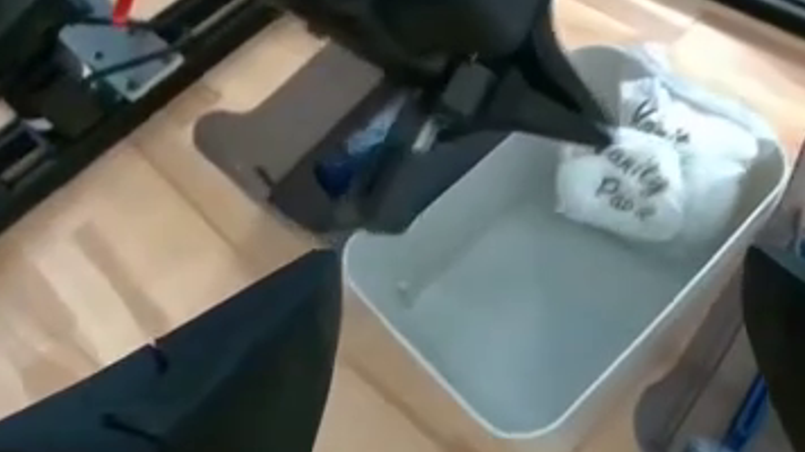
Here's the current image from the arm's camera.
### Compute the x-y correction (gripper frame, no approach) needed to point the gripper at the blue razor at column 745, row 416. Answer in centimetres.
11.2 centimetres to the right; 18.2 centimetres down

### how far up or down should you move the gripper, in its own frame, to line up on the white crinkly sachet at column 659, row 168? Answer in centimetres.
8.0 centimetres down

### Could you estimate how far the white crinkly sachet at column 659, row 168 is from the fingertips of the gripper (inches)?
about 11.2 inches

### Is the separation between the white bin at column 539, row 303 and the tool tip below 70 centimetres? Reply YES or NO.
YES

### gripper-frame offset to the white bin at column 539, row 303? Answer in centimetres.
1.7 centimetres to the right; 16.3 centimetres down; 26.5 centimetres forward

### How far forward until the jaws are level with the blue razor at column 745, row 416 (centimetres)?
about 19.3 centimetres

